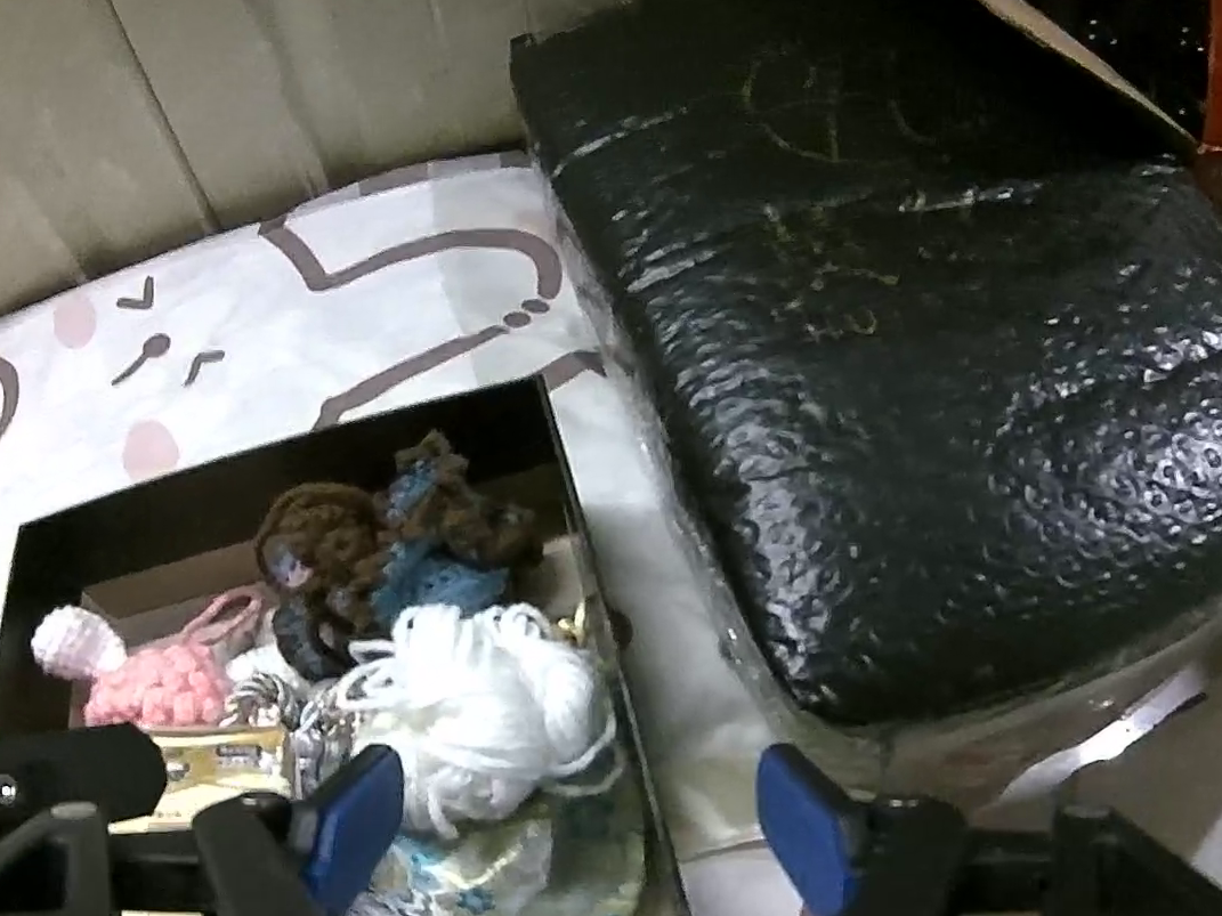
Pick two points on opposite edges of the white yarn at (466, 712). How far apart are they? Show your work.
Physical size ≈ 5.9 cm
Endpoints: (376, 742), (596, 670)
Size in the image = sqrt((596 - 376)^2 + (742 - 670)^2) = 231 px
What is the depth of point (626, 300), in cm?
27.7
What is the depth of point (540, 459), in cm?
28.9
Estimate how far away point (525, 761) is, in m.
0.20
